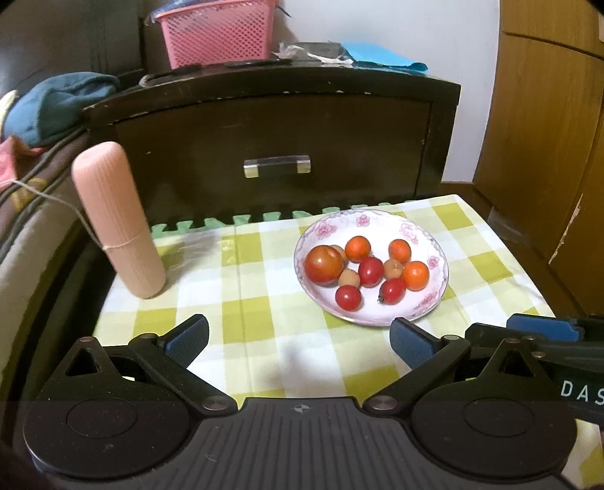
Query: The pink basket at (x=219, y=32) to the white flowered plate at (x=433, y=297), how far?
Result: 58.6 cm
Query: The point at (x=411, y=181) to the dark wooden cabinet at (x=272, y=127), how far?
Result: 23.8 cm
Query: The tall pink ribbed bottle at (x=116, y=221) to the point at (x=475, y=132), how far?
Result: 103.7 cm
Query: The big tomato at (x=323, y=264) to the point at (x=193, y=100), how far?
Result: 26.2 cm
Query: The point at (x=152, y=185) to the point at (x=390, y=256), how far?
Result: 35.3 cm
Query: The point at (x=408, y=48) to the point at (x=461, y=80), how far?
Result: 21.6 cm
